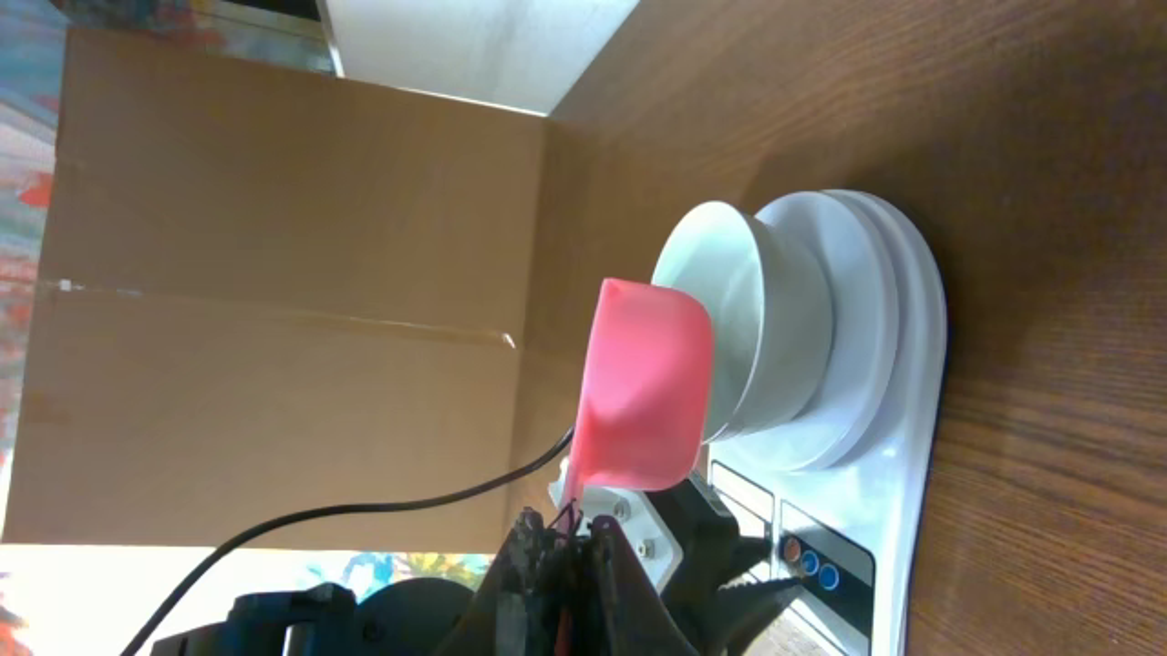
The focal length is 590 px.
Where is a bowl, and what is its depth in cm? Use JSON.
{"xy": [779, 297], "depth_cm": 24.3}
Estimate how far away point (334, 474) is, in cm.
102.1
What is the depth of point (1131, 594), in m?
0.183
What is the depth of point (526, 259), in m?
1.096
